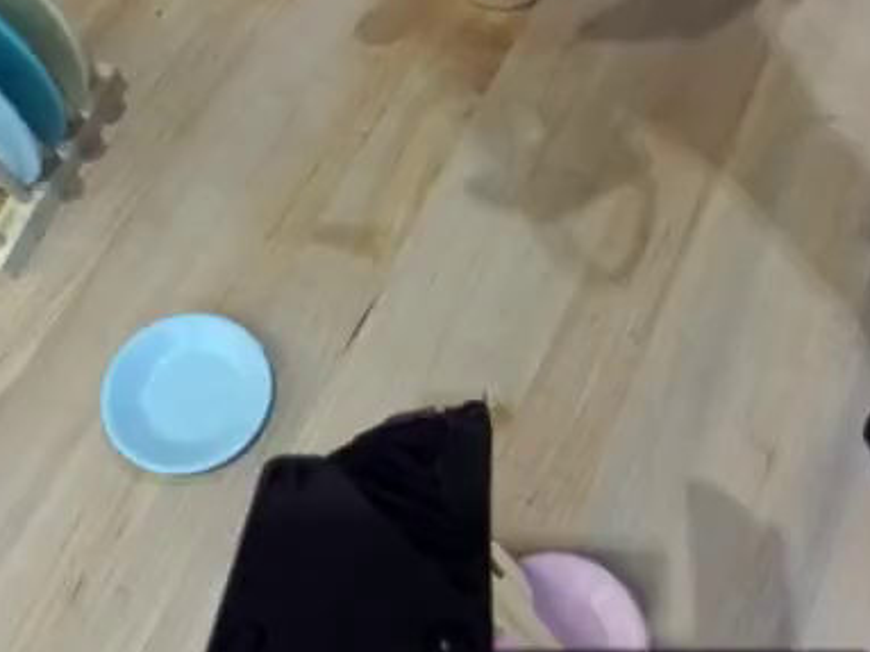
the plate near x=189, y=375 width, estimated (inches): 3
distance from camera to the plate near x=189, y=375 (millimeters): 401
